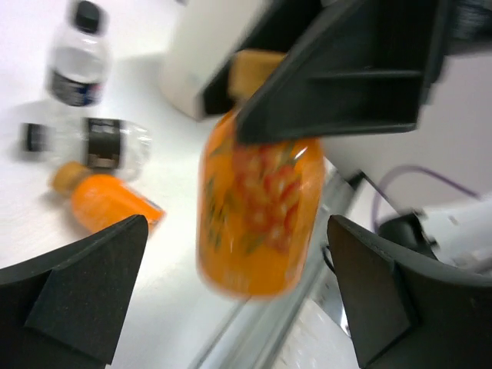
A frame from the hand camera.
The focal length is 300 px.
Can you work out the 3D position of the dark label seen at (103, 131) relative to the camera? Please use x right, y down, z forward and give the numbers in metres.
=> [-0.167, -0.066, 0.344]
What is the position of the orange bottle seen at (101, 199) relative to the gripper's fingertip point, as x, y, z in metres with camera axes x right, y down, z forward?
=> [-0.144, -0.005, 0.158]
